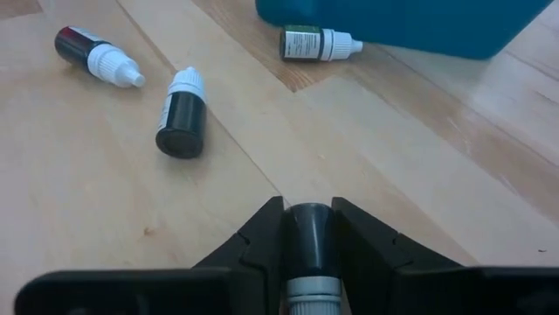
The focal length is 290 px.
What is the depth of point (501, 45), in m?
0.178
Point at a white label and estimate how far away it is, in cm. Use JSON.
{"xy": [301, 42], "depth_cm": 15.6}
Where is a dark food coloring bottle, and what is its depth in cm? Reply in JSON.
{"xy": [88, 52], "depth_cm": 12.7}
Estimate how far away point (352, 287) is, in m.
0.083
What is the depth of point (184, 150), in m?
0.115
